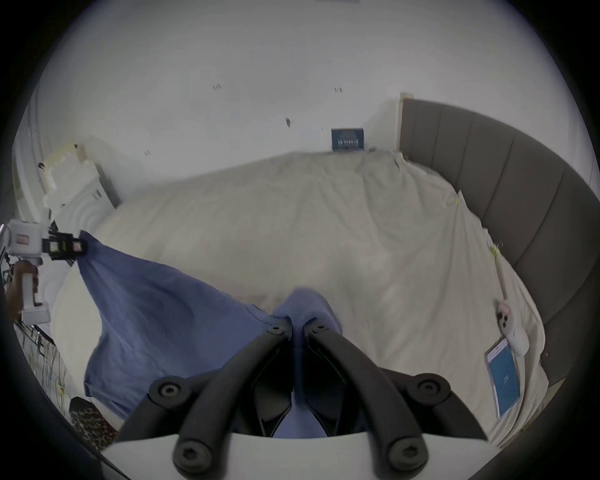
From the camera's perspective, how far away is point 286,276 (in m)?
0.325

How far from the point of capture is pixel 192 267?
0.368 meters

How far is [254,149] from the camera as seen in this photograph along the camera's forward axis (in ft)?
2.930

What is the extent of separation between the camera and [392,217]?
38.7 centimetres

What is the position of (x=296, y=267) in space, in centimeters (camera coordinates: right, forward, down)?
(-0.7, 33.5, 5.2)

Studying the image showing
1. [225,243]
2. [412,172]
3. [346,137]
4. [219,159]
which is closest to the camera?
[225,243]

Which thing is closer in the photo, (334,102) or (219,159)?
(334,102)

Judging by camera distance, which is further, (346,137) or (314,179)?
(346,137)

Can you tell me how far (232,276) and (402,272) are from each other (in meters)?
0.329

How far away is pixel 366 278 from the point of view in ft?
0.969

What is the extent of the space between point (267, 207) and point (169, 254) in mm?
314

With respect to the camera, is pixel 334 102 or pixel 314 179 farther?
pixel 334 102

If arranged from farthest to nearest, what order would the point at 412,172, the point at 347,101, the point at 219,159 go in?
1. the point at 219,159
2. the point at 347,101
3. the point at 412,172

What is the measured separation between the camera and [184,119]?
722 mm

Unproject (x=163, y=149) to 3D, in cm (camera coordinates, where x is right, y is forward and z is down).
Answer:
(-88.8, 82.5, -59.2)

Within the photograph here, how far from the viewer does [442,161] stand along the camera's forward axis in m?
0.444

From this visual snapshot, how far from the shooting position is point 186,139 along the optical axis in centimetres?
80.8

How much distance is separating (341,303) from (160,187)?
51.53 inches

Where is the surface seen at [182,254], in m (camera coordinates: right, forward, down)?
(-0.312, 0.401, 0.038)

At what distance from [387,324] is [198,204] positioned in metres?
0.681

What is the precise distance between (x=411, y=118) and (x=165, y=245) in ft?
3.524

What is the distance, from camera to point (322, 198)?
48.6 centimetres

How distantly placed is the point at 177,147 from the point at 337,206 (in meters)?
1.063
